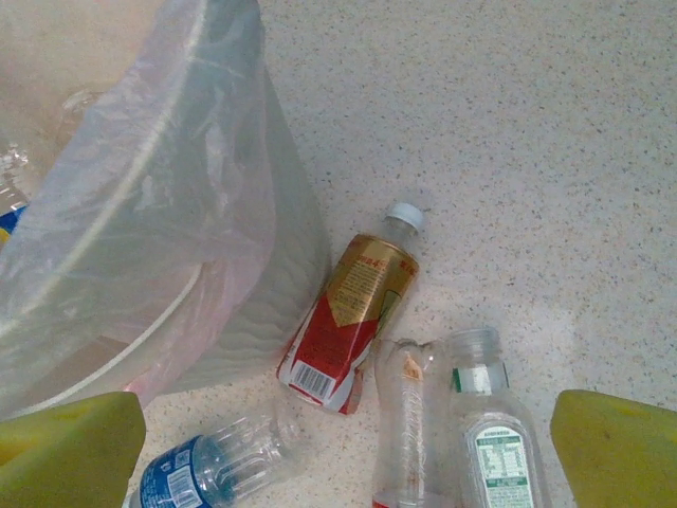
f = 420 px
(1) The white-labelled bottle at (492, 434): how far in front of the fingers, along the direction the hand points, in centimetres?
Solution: Approximately 13.5 cm.
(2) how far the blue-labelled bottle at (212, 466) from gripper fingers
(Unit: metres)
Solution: Approximately 0.283 m.
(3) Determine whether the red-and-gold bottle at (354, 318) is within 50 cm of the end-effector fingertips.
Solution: Yes.
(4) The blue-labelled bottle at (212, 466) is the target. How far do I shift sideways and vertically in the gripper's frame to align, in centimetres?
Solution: 10.3 cm left, then 21.7 cm down.
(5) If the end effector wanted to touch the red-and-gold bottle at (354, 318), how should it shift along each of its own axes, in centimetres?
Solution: 0.9 cm right, then 10.7 cm down, then 19.3 cm forward.
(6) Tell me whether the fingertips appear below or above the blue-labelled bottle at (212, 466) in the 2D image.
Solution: Above.
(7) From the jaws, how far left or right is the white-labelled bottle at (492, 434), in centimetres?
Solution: 10.4 cm right.
